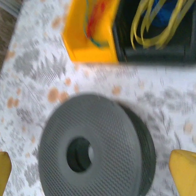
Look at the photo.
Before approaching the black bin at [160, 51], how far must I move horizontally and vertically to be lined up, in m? right by 0.107 metres, up by 0.035 metres
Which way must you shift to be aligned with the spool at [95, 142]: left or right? right
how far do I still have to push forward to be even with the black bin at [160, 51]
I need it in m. 0.171 metres
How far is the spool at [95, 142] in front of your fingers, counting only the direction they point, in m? 0.114 metres
